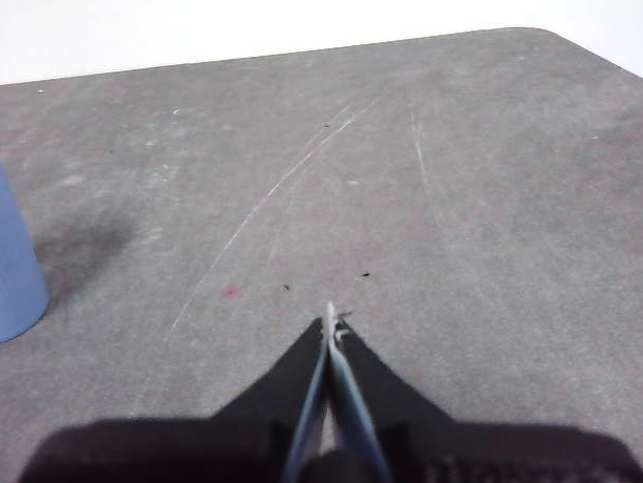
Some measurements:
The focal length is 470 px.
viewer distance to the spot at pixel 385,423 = 8 centimetres
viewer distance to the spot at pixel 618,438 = 21 centimetres
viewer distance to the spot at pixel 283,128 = 50 centimetres
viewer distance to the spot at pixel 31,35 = 66 centimetres
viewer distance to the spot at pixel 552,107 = 49 centimetres
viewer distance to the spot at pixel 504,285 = 29 centimetres
